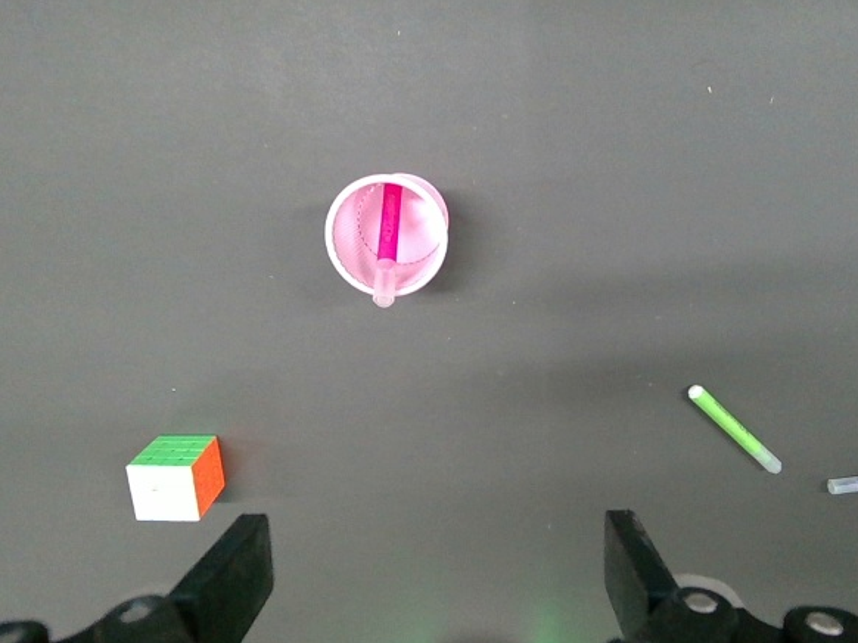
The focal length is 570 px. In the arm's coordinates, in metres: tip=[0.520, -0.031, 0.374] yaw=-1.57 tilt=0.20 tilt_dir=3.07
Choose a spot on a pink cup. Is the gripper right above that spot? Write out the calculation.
Pink cup: pixel (351, 227)
Where the gripper would land: (470, 286)
Gap right in the image ≈ -0.098 m
Gap up in the image ≈ 0.059 m
Image right, in the arm's axes = (cos(yaw), sin(yaw)) = (cos(-1.57), sin(-1.57)) = (0.001, -1.000)
Image up, in the arm's axes = (-sin(yaw), cos(yaw)) = (1.000, 0.001)
Move = gap right * image right + gap up * image up = -0.098 * (0.001, -1.000) + 0.059 * (1.000, 0.001) = (0.059, 0.098) m
New position = tip + move = (0.520, -0.031) + (0.059, 0.098) = (0.579, 0.067) m
Distance to move = sqrt(0.059^2 + 0.098^2) = 0.114 m
Lined up (within 0.02 m)? 0.114 >= 0.02, so no
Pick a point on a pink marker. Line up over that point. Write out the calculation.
Pink marker: pixel (385, 276)
Where the gripper would land: (470, 286)
Gap right in the image ≈ -0.060 m
Gap up in the image ≈ 0.029 m
Image right, in the arm's axes = (cos(yaw), sin(yaw)) = (cos(-1.57), sin(-1.57)) = (0.001, -1.000)
Image up, in the arm's axes = (-sin(yaw), cos(yaw)) = (1.000, 0.001)
Move = gap right * image right + gap up * image up = -0.060 * (0.001, -1.000) + 0.029 * (1.000, 0.001) = (0.029, 0.060) m
New position = tip + move = (0.520, -0.031) + (0.029, 0.060) = (0.549, 0.029) m
Distance to move = sqrt(0.029^2 + 0.060^2) = 0.067 m
Already lined up (within 0.02 m)? 0.067 >= 0.02, so no
